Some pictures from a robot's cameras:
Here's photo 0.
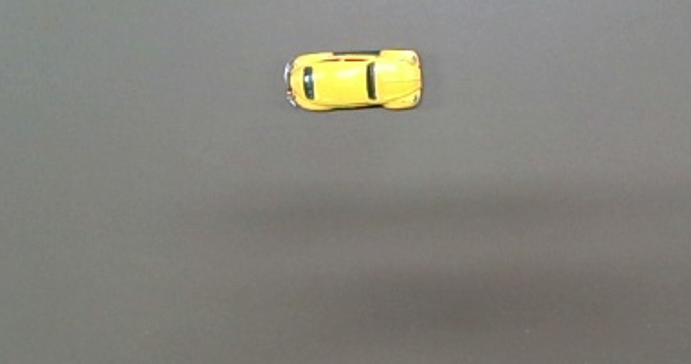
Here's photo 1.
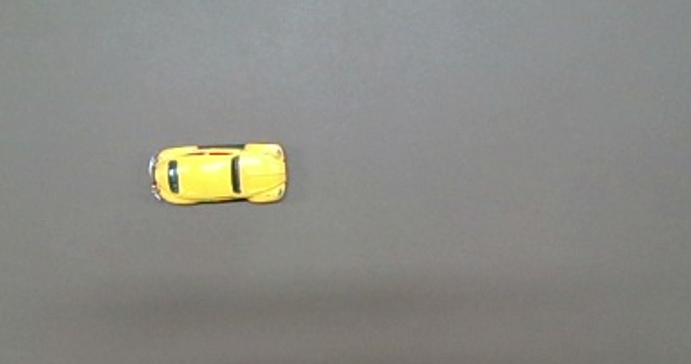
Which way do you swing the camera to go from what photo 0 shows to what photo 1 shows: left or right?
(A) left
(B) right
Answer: B
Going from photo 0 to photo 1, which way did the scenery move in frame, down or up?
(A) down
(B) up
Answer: A
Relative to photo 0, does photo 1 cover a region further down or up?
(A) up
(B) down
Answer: A
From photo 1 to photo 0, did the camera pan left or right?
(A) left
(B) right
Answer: A
